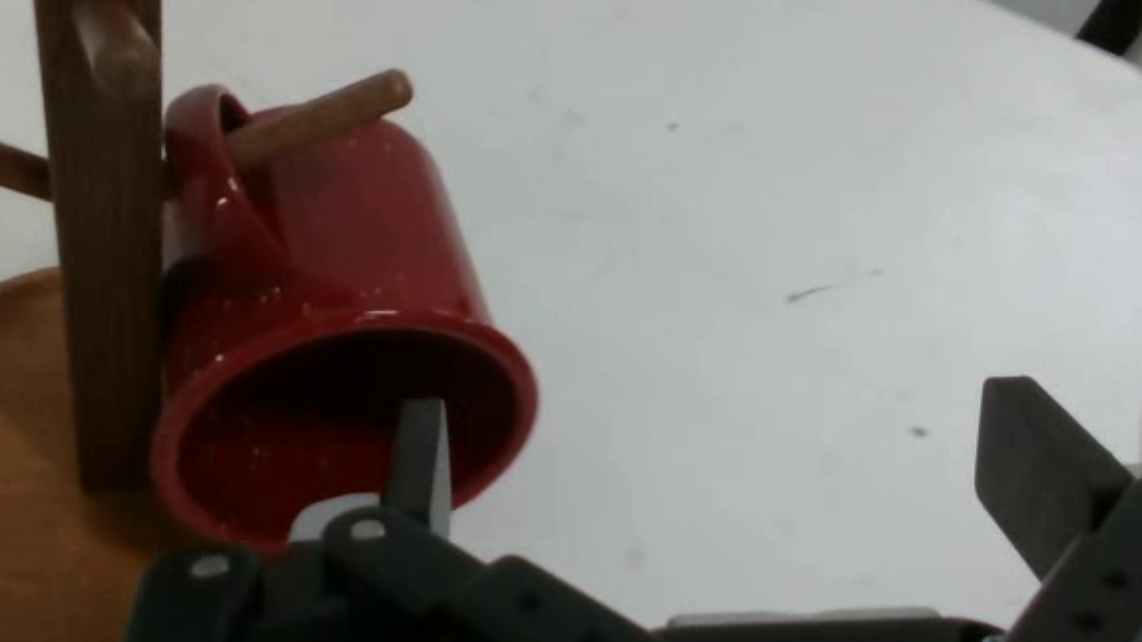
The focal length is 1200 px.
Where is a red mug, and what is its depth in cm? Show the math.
Pixel: (333, 306)
Opposite edges: (163, 314), (500, 332)
Apparent size = √((500 - 163)² + (332 - 314)²) = 337 px
True size ≈ 8.4 cm
Depth = focal length × true size / apparent size = 1200 × 8.4 / 337 = 29.9 cm
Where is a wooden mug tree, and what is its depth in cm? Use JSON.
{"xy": [88, 106], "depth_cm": 24.2}
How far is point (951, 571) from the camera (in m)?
0.424
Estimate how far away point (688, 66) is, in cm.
56.3
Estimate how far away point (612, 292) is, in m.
0.468
